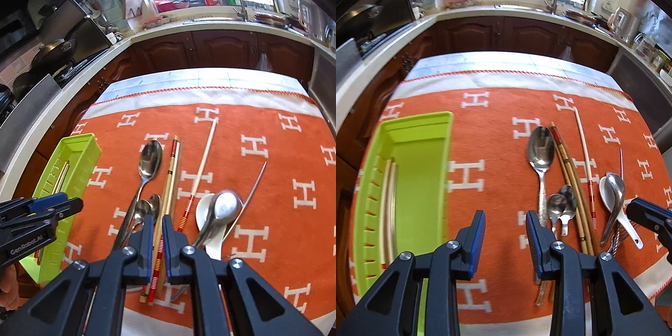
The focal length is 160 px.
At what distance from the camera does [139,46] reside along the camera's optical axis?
737mm

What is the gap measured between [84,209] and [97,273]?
218mm

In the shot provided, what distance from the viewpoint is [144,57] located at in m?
0.805

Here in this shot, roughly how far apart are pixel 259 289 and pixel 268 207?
15.7cm

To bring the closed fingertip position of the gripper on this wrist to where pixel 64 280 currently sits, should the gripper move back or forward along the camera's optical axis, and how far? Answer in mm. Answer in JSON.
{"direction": "back", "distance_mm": 81}

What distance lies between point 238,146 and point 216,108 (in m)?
0.105

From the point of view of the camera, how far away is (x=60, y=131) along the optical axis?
423 millimetres

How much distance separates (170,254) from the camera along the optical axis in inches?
2.93

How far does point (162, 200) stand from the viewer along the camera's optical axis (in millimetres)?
211

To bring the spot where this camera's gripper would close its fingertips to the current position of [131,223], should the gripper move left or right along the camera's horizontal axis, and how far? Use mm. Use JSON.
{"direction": "left", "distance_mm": 42}

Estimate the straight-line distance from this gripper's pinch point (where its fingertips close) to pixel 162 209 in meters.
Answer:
0.076

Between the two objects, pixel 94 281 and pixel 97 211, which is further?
pixel 97 211

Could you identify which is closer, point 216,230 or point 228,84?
point 216,230

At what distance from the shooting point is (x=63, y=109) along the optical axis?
1.357ft

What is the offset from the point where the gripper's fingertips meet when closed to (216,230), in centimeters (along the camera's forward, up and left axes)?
(3.6, -2.5, -6.4)

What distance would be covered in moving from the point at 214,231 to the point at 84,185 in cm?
23.6

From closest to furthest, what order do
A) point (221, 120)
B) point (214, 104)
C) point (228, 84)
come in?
point (221, 120) < point (214, 104) < point (228, 84)

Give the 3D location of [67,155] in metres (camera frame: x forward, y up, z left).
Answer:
(0.328, 0.035, 0.242)

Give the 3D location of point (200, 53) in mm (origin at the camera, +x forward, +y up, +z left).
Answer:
(717, 658, -199)

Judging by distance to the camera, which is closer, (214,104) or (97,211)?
(97,211)

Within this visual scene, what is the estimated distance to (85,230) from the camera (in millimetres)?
222

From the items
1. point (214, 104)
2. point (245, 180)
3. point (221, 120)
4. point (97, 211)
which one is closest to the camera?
point (245, 180)

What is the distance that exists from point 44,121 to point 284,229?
1.906 feet

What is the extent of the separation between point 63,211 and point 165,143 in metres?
0.195

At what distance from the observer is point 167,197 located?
212mm

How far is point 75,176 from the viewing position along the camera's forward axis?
0.239 meters

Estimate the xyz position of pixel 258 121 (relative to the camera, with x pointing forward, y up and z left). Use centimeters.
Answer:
(25.3, 8.9, -17.1)
